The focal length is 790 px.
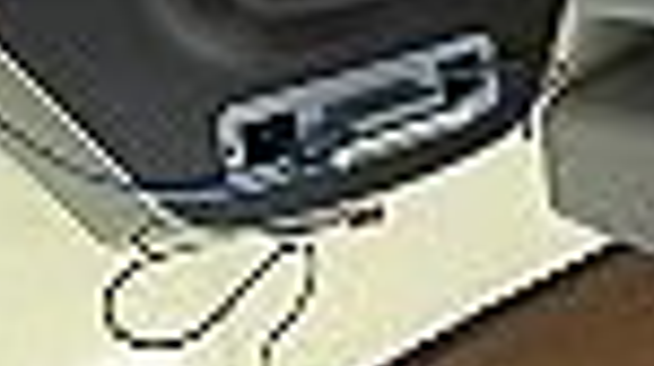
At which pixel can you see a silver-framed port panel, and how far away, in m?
(361,108), 0.516 m

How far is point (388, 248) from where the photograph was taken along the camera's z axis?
3.453 ft

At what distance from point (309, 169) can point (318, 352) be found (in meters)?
0.598

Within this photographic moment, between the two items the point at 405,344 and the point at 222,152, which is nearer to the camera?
the point at 222,152

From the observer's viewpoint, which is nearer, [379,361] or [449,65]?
[449,65]

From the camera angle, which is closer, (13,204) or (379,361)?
(13,204)

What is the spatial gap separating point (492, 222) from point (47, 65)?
2.851 ft

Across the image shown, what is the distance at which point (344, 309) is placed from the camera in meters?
1.032

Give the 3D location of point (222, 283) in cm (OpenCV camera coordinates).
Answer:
(-12.3, 11.7, 91.8)

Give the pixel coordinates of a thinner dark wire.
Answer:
(231, 309)

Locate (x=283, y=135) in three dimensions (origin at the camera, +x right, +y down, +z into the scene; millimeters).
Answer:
(-27, -29, 484)

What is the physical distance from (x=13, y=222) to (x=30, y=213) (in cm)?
1.9

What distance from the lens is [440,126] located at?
518 mm

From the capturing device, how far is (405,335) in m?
1.119

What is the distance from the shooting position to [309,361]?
1023mm

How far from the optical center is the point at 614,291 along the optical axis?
1.421m

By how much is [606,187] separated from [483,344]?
0.989 ft

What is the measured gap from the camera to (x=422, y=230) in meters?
1.086

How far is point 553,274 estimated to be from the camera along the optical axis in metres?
1.298
